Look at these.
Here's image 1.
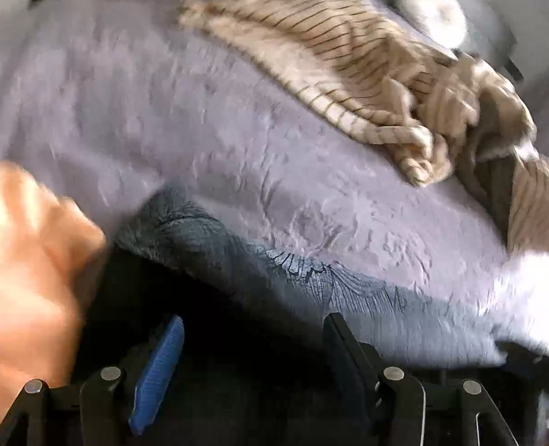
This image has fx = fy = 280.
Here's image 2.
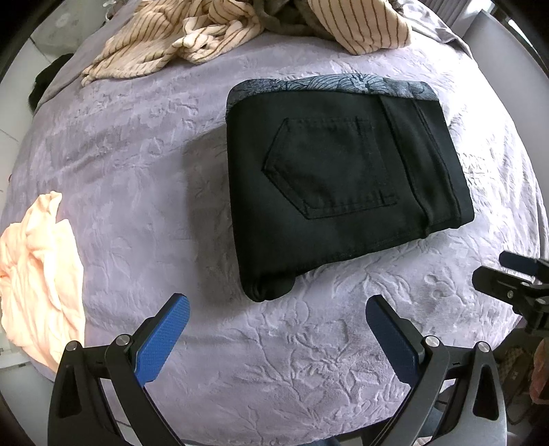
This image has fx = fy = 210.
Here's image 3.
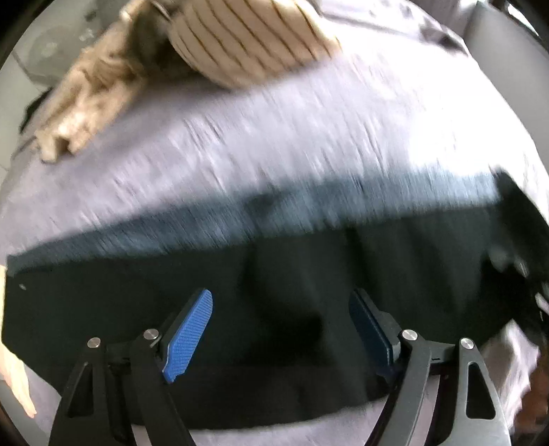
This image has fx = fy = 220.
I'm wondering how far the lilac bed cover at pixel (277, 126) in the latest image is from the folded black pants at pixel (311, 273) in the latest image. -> About 131 millimeters, straight-line.
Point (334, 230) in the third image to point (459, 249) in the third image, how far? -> Roughly 119 millimeters in a straight line.
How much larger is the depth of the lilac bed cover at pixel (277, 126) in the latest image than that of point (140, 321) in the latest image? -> The lilac bed cover at pixel (277, 126) in the latest image is farther by 44 millimeters.
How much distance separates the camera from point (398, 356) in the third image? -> The depth is 60 millimeters.
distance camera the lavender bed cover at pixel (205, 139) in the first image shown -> Its depth is about 226 millimeters.
